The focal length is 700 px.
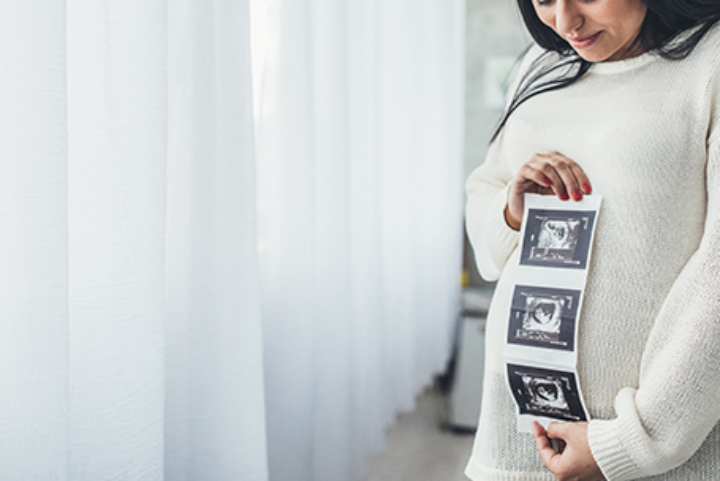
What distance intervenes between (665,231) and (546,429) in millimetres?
260

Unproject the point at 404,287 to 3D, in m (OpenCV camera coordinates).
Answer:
(0.17, 0.17, 2.66)

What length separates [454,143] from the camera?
3.70 meters

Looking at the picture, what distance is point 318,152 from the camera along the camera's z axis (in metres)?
1.82

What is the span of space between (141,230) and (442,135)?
8.07ft

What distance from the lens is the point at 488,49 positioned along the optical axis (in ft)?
15.9

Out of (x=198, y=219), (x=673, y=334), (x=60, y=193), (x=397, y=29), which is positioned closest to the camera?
(x=673, y=334)

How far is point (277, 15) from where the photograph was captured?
5.37 ft

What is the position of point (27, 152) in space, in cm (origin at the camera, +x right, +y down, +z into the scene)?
(-40, -11, 86)

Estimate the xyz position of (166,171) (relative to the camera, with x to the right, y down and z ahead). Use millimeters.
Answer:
(-319, -115, 1167)

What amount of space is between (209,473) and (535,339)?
0.75 metres

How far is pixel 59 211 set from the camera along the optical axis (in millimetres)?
891

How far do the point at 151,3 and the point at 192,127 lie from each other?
0.82ft

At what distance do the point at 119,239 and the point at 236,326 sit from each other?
363 millimetres

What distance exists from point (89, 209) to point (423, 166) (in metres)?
2.15

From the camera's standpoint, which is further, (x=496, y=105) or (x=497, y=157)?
(x=496, y=105)

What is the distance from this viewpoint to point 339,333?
1.91m

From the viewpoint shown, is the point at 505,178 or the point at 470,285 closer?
the point at 505,178

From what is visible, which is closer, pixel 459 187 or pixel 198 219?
pixel 198 219

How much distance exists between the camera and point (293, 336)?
1.71 m

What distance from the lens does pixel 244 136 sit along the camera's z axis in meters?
1.35

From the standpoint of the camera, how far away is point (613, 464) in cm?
74

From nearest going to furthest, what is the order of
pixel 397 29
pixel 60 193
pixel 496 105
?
pixel 60 193, pixel 397 29, pixel 496 105
